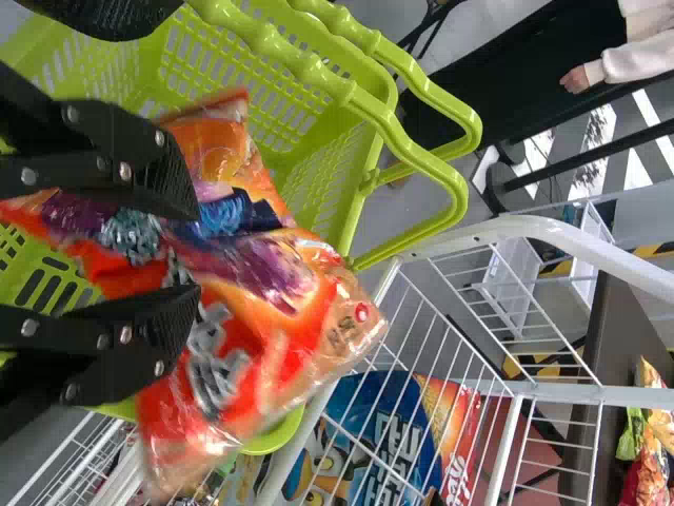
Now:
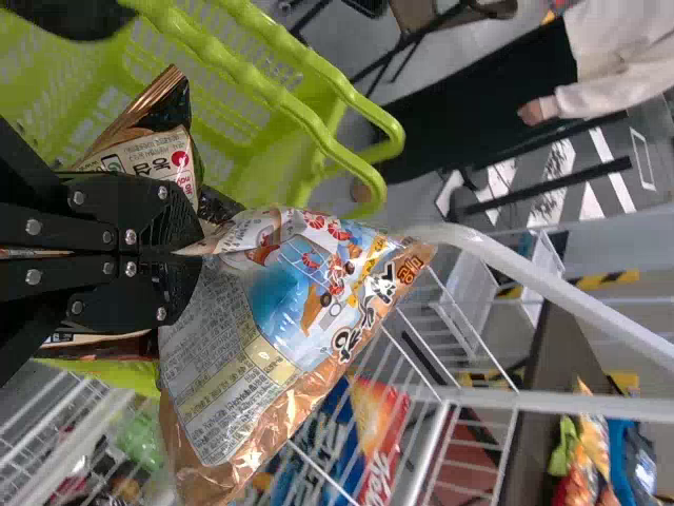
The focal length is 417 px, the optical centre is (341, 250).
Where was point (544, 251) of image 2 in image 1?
[592, 223]
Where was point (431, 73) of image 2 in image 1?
[459, 45]
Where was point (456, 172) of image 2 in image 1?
[491, 147]
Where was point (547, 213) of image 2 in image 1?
[589, 182]
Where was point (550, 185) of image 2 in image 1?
[592, 153]
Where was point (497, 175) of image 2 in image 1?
[534, 147]
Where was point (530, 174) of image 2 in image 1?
[568, 143]
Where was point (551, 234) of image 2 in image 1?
[597, 205]
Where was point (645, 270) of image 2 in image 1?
out of view
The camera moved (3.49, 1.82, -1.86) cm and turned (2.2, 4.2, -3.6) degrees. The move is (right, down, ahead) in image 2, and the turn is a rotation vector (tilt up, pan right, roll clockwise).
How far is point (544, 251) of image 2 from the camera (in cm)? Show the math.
Match in image 1: (592, 223)
Lens distortion: small
Without the rotation = (592, 223) rotated by (-2.2, -4.2, 3.6) degrees = (552, 254)
Parallax in x = 552 - 544 = 8 px, too small to triangulate
Depth by eye: about 201.9 cm
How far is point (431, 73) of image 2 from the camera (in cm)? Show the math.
Match in image 1: (459, 45)
Lens distortion: small
Without the rotation = (459, 45) rotated by (-2.2, -4.2, 3.6) degrees = (436, 75)
Parallax in x = 436 - 431 = 5 px, too small to triangulate
Depth by eye: about 250.0 cm
